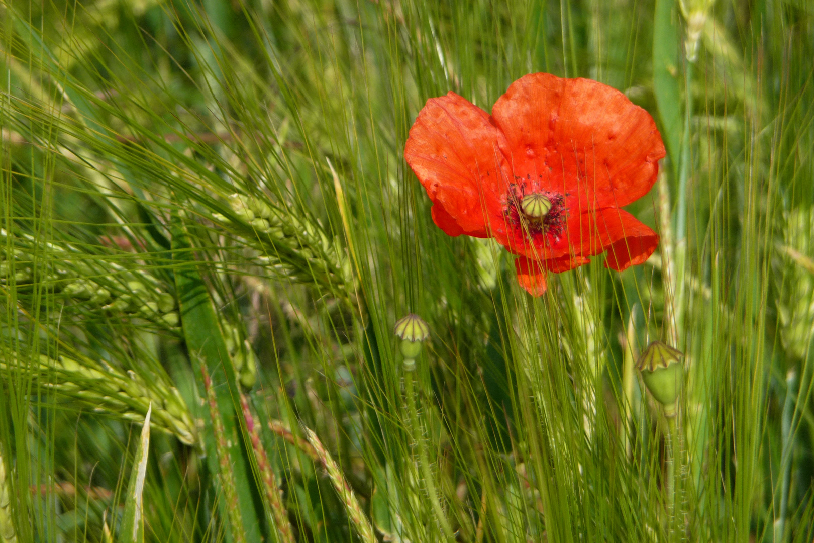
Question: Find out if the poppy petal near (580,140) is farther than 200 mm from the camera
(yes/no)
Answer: yes

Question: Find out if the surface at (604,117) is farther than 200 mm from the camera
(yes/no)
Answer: yes

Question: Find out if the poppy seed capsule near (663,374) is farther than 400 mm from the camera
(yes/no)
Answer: no

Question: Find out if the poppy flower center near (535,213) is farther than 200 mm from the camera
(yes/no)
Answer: yes

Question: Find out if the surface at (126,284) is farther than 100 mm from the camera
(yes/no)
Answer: yes

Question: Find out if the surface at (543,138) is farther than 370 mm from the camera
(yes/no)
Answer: no

